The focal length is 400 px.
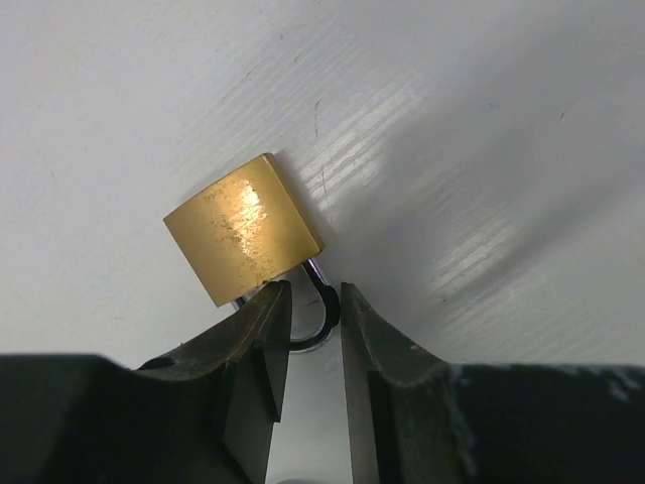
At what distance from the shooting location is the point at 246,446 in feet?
0.251

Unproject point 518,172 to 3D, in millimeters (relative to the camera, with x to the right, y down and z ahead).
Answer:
(64, -24, 132)

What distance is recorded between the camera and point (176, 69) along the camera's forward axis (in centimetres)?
14.7

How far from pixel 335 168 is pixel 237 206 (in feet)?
0.125

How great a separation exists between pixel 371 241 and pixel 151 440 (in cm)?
11.3

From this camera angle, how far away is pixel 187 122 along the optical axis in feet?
0.496

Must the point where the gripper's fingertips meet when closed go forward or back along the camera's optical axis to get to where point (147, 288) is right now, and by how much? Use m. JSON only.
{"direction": "forward", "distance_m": 0.022}

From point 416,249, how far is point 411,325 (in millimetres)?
30

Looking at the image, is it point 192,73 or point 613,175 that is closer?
point 613,175

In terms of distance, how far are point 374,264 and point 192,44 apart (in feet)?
0.346

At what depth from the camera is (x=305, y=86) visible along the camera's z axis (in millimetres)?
139

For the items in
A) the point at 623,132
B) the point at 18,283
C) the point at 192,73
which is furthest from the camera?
the point at 18,283

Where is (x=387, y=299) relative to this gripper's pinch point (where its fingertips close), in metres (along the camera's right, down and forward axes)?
(0.028, 0.004, 0.001)

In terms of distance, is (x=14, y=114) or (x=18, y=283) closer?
(x=14, y=114)

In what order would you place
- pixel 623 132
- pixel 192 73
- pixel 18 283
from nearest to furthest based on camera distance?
pixel 623 132
pixel 192 73
pixel 18 283

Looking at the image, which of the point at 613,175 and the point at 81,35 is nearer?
the point at 613,175

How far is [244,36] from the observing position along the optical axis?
140 millimetres

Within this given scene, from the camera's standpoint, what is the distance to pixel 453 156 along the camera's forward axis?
13.5 cm

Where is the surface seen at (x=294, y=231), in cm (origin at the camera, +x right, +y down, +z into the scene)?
(-1.1, -0.5, 13.2)

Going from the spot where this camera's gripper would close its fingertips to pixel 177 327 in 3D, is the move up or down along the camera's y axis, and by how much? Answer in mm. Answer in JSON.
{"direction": "down", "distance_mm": 20}

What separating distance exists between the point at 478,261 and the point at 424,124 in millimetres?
52

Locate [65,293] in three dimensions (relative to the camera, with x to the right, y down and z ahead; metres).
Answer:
(-0.122, 0.022, 0.182)

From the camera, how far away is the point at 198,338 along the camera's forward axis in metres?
0.091

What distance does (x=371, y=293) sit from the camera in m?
0.152

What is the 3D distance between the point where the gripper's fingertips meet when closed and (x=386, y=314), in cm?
2.9

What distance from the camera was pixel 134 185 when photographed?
16.2 centimetres
